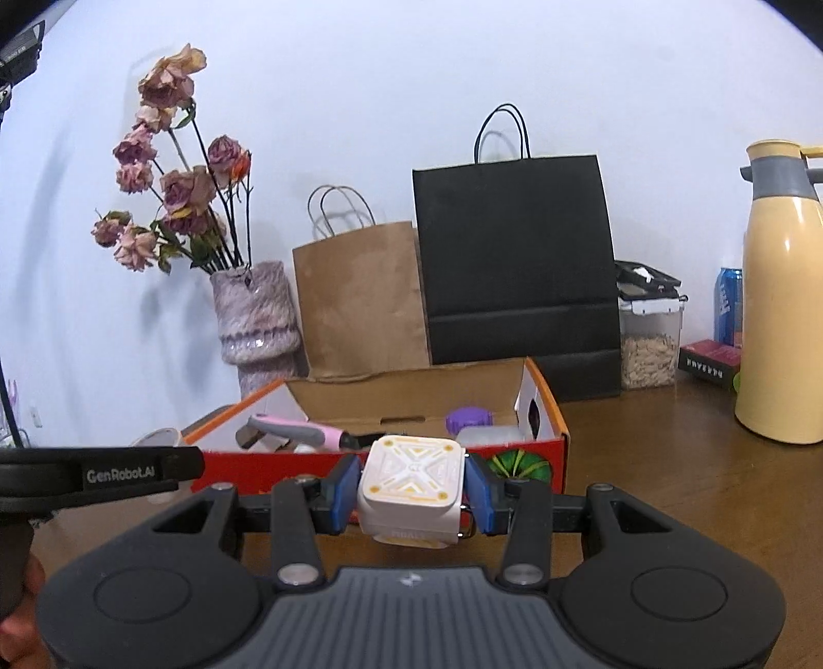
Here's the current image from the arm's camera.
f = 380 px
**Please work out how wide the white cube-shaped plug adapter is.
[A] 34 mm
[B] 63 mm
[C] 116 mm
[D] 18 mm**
A

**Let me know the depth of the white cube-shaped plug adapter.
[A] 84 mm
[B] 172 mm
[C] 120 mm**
C

